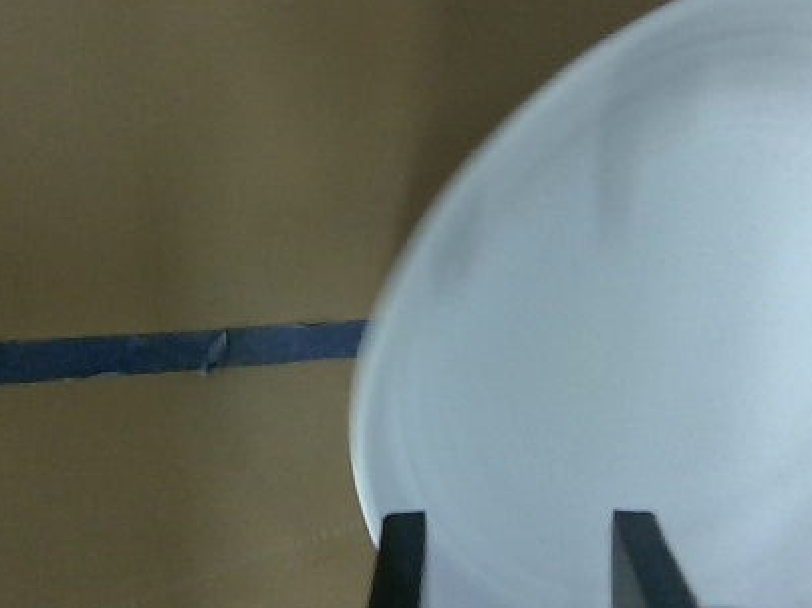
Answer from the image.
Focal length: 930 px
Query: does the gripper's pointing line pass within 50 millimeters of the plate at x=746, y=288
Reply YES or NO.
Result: NO
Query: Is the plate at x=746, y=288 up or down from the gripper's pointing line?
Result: up
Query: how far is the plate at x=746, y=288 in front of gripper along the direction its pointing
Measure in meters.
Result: approx. 0.091 meters
